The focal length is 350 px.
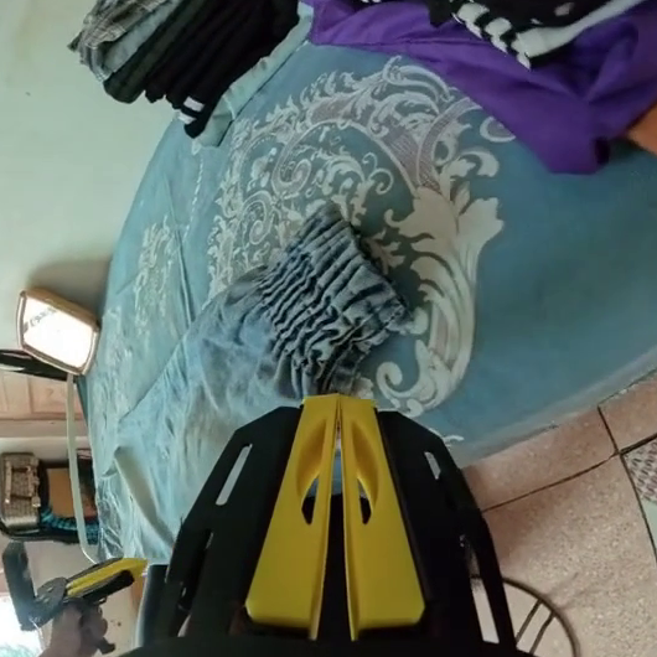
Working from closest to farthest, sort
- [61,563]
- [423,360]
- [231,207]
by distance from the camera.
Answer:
[423,360]
[231,207]
[61,563]

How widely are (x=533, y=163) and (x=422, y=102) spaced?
0.16 meters

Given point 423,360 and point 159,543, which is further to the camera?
point 159,543

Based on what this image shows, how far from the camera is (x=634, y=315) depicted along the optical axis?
7.75 inches

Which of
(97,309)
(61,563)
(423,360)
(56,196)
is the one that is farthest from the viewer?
(61,563)

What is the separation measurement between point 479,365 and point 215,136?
0.75 m

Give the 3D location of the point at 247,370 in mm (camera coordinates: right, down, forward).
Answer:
(-107, 52, 447)

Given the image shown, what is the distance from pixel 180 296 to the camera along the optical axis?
75.5 centimetres

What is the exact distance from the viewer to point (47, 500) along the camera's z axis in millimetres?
2569

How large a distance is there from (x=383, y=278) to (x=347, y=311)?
4.1 centimetres

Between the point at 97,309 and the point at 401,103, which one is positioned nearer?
the point at 401,103

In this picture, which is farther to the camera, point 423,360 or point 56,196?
point 56,196

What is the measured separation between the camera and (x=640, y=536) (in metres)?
0.55

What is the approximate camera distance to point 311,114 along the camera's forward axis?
48.2cm

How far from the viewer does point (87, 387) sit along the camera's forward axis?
1.82 meters

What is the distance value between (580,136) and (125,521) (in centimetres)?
136.3

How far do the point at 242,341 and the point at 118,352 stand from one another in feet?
3.53

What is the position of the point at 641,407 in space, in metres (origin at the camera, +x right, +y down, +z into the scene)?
(0.779, 0.146, 0.635)

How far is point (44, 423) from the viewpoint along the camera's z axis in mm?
2610

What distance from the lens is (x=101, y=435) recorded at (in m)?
1.43

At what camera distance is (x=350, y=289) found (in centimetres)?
29.6

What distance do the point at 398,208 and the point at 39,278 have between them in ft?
6.18

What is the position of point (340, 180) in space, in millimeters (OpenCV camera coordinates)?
(13, -177, 404)
